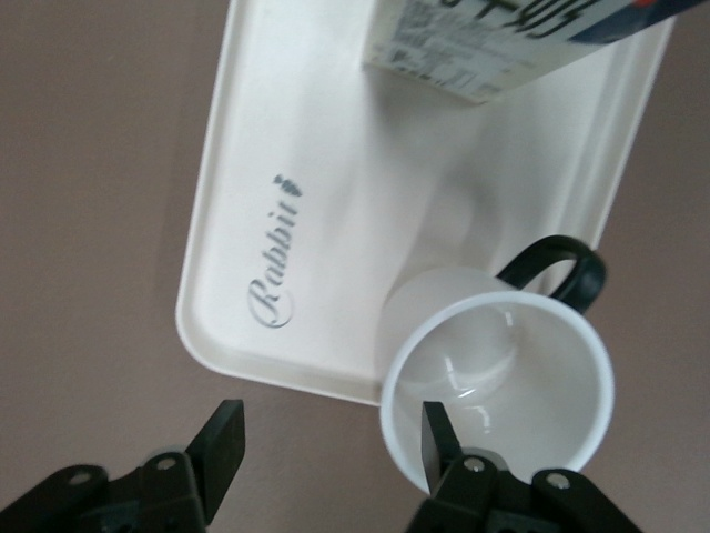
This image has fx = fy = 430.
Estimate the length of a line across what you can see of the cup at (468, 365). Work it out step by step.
Real size ≈ 8.9 cm
Edge pixels: (388, 373), (606, 352)
Apparent size = √((606 - 388)² + (373 - 352)²) = 219 px
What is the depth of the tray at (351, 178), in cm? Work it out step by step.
Real size ≈ 22.4 cm
Edge pixels: (203, 157), (602, 226)
Apparent size = √((602 - 203)² + (226 - 157)²) = 405 px
Distance = focal length · real size / apparent size = 430 · 22.4 / 405 = 23.8 cm
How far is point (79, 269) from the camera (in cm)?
24.6
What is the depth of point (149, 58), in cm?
22.6
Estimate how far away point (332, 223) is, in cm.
24.3
